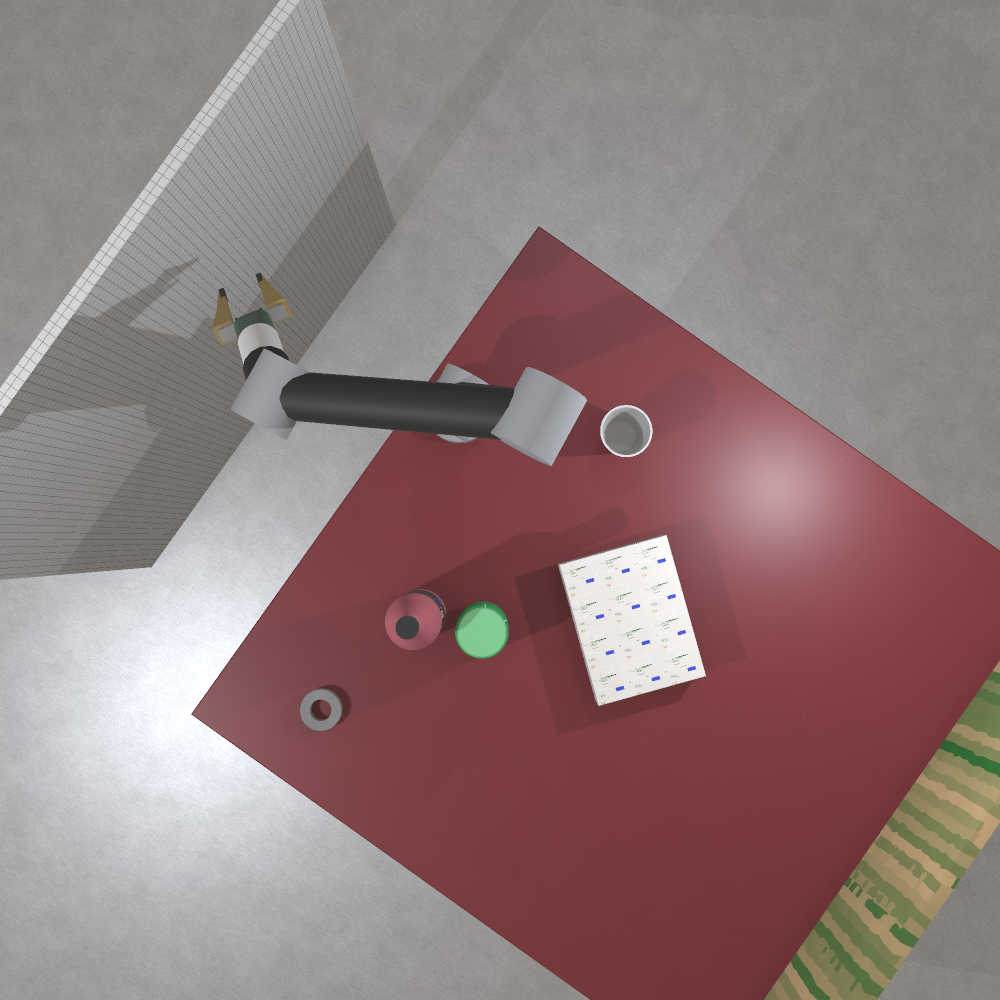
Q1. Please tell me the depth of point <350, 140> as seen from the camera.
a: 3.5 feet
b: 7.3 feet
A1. b

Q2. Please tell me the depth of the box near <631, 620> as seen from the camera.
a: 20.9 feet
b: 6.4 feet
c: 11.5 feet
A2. b

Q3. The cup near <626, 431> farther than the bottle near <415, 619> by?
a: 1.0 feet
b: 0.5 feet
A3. a

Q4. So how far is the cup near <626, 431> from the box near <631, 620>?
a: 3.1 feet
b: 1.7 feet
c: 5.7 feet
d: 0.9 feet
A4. d

